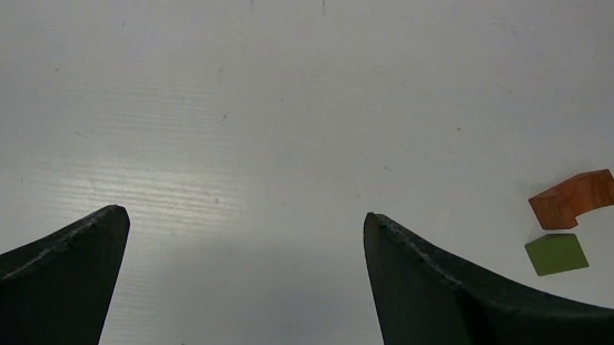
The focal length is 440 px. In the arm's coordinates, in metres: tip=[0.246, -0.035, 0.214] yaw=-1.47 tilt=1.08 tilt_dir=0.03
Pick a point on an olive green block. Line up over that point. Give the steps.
Olive green block: pixel (555, 253)
Where the gripper would land: (219, 239)
Gap right in the picture ≈ 0.280 m
Gap up in the picture ≈ -0.009 m
Picture right, in the arm's axes = (cos(yaw), sin(yaw)) = (cos(-1.47), sin(-1.47)) = (0.101, -0.995)
Picture up, in the arm's axes = (-sin(yaw), cos(yaw)) = (0.995, 0.101)
Move = gap right * picture right + gap up * picture up = 0.280 * (0.101, -0.995) + (-0.009) * (0.995, 0.101) = (0.019, -0.280) m
Goal = tip + move = (0.246, -0.035) + (0.019, -0.280) = (0.265, -0.315) m
Length of the move = sqrt(0.019^2 + (-0.280)^2) = 0.281 m
Lined up before the move (within 0.02 m)? 0.281 >= 0.02, so no
